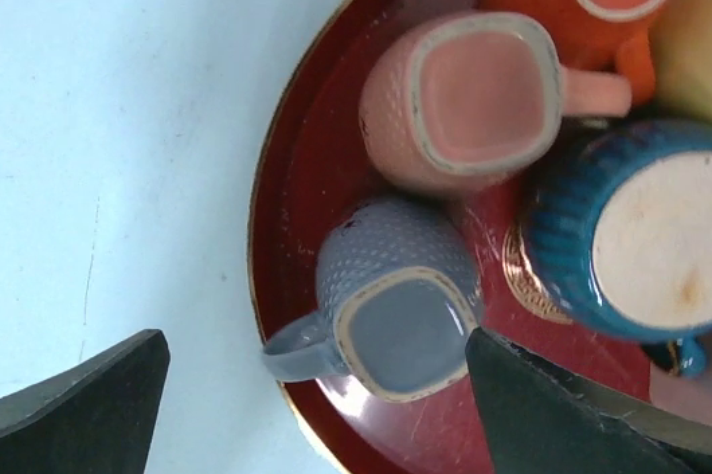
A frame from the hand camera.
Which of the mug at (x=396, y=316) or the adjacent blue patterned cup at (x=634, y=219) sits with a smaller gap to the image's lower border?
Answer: the mug
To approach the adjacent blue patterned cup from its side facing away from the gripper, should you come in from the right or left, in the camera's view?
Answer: right
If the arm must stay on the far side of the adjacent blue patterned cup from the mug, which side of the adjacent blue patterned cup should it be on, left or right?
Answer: right
